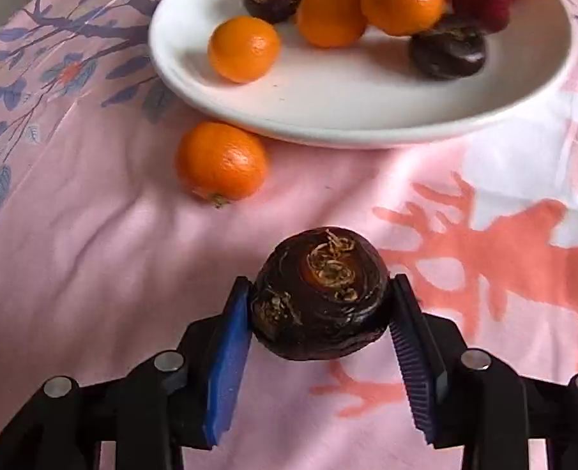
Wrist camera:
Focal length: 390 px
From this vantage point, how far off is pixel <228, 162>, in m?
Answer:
0.147 m
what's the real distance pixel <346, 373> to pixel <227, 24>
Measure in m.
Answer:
0.166 m
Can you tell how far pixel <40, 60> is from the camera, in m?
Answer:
0.280 m
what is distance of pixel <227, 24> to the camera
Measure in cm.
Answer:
17.4 cm
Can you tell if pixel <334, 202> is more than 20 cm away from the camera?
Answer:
no
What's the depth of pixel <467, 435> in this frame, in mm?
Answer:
64 mm
